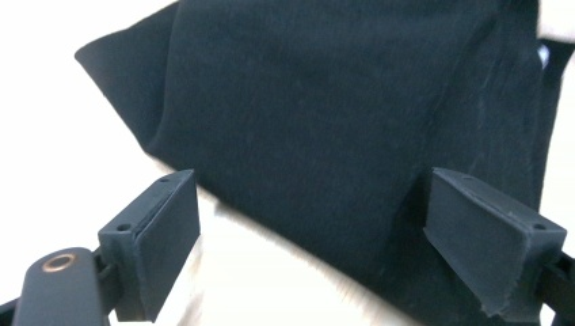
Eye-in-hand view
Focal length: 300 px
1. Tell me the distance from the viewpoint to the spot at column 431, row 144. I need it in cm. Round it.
About 11 cm
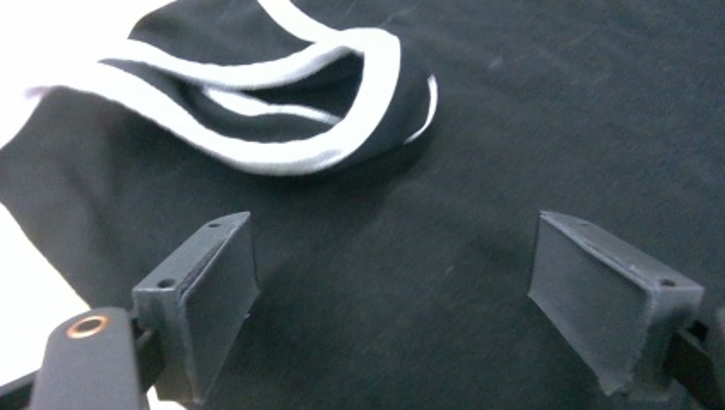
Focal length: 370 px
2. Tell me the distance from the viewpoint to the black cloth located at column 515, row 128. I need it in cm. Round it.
About 15 cm
